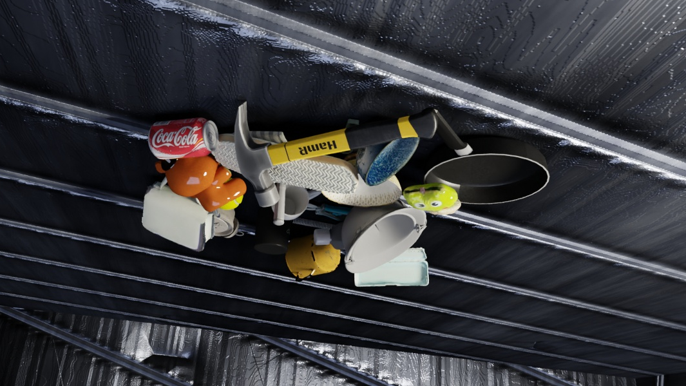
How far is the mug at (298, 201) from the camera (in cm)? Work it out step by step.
Opposite edges: (275, 224), (319, 192)
Real size: about 11.1 cm
Size in the image = sqrt((319 - 275)^2 + (224 - 192)^2) = 54 px
Focal length: about 590 px
Depth = focal length * real size / size in the image = 590 * 11.1 / 54 = 121.3 cm
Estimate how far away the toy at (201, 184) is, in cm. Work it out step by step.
Opposite edges: (162, 160), (235, 200)
Real size: about 15.2 cm
Size in the image = sqrt((235 - 162)^2 + (200 - 160)^2) = 83 px
Depth = focal length * real size / size in the image = 590 * 15.2 / 83 = 108.0 cm
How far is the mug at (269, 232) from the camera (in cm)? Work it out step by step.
Opposite edges: (270, 208), (270, 254)
Real size: about 10.8 cm
Size in the image = 254 - 208 = 46 px
Depth = focal length * real size / size in the image = 590 * 10.8 / 46 = 138.5 cm
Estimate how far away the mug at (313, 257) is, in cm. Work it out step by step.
Opposite edges: (285, 257), (341, 257)
Real size: about 13.2 cm
Size in the image = 341 - 285 = 56 px
Depth = focal length * real size / size in the image = 590 * 13.2 / 56 = 139.1 cm
